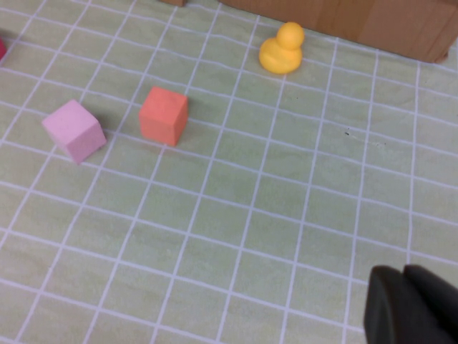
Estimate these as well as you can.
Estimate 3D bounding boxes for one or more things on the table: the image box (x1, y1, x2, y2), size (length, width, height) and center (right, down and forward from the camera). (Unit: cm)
- pink cube: [42, 100, 107, 164]; [3.9, 3.7, 3.8]; [-13.9, -3.2, 39.4] cm
- red object: [139, 87, 187, 146]; [3.8, 3.7, 3.6]; [-6.0, -5.0, 41.3] cm
- yellow rubber duck: [259, 22, 305, 75]; [4.3, 3.3, 4.4]; [5.6, -12.7, 46.7] cm

